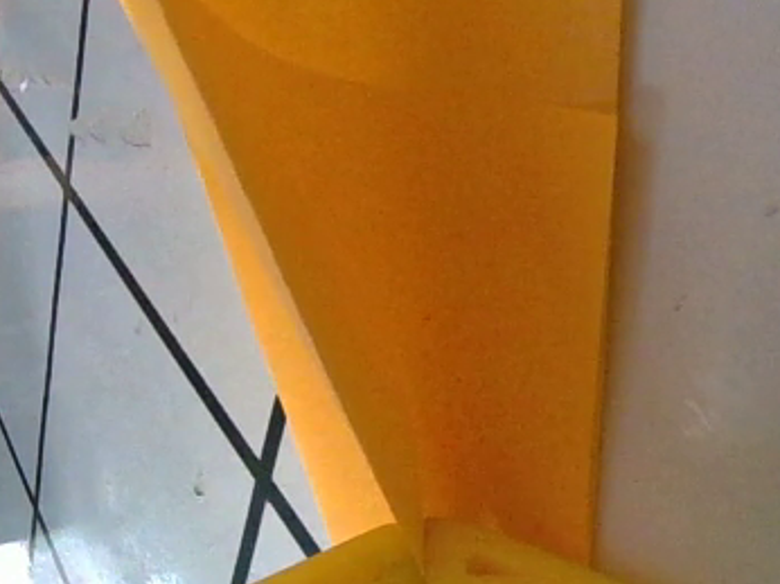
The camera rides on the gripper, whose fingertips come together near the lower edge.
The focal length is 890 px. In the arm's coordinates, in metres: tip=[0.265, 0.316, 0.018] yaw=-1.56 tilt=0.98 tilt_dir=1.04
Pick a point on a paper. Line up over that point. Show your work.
Paper: pixel (404, 28)
Where the gripper would land: (480, 552)
Offset right in the image: about 0.002 m
Offset up in the image: about 0.056 m
Image right, in the arm's axes = (cos(yaw), sin(yaw)) = (cos(-1.56), sin(-1.56)) = (0.011, -1.000)
Image up, in the arm's axes = (-sin(yaw), cos(yaw)) = (1.000, 0.011)
Move = offset right * image right + offset up * image up = 0.002 * (0.011, -1.000) + 0.056 * (1.000, 0.011) = (0.056, -0.001) m
Goal = tip + move = (0.265, 0.316) + (0.056, -0.001) = (0.321, 0.315) m
Length of the move = sqrt(0.056^2 + (-0.001)^2) = 0.056 m
Lined up already (within 0.02 m)? 0.056 >= 0.02, so no
